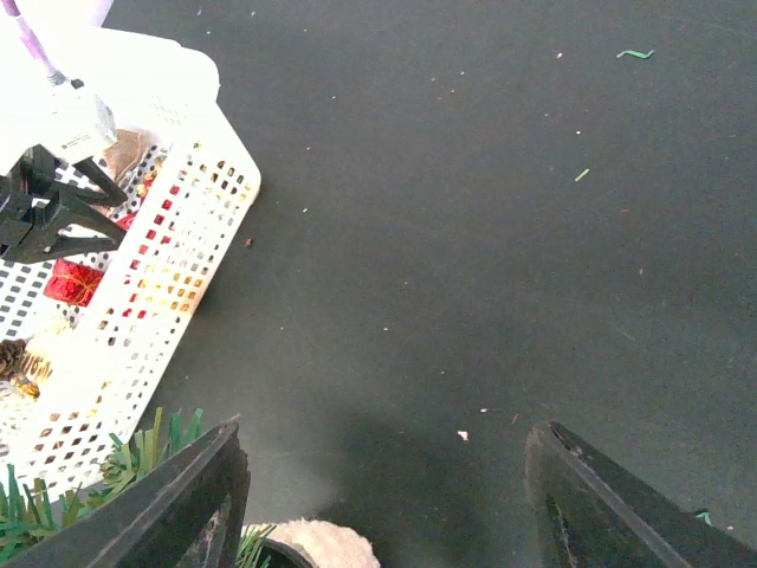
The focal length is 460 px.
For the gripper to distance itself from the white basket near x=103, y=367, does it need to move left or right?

Right.

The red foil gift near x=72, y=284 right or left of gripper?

Left.

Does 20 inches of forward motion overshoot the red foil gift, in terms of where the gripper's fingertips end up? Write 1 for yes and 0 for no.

1

